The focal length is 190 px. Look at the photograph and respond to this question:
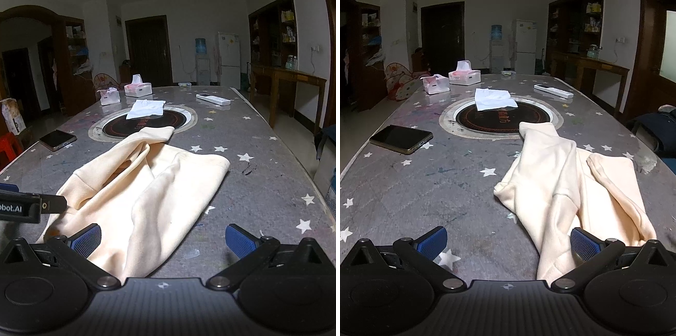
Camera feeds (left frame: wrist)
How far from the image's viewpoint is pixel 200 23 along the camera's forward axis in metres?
3.600

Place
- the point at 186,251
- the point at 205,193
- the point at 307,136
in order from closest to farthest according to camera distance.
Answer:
the point at 186,251, the point at 205,193, the point at 307,136

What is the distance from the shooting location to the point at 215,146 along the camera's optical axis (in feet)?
1.179

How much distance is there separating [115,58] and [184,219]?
4.391m

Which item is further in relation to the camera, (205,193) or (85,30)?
(85,30)

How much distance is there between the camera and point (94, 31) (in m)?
3.187

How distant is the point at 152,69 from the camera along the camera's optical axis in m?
4.322

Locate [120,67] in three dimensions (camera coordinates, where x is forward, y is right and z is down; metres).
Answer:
(3.887, -1.064, -2.316)

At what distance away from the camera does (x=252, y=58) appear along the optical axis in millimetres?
3786

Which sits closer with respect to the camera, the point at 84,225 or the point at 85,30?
the point at 84,225

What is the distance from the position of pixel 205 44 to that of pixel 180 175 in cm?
476.0

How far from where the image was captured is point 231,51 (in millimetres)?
3589

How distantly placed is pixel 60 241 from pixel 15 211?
0.218 feet

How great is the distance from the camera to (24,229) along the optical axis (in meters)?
0.206

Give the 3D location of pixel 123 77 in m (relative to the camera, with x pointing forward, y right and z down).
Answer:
(3.961, -0.997, -2.078)

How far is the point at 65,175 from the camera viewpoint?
31.5 cm

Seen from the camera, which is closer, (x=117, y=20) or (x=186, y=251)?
(x=186, y=251)

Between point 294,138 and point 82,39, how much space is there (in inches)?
168.83

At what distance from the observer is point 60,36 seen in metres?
2.585

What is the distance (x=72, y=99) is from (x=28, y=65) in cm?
199.7

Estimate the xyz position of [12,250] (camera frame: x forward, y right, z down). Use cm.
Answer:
(5.9, -7.0, 3.6)

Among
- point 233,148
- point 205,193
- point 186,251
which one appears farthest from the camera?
point 233,148

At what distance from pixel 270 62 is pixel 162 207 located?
4467mm
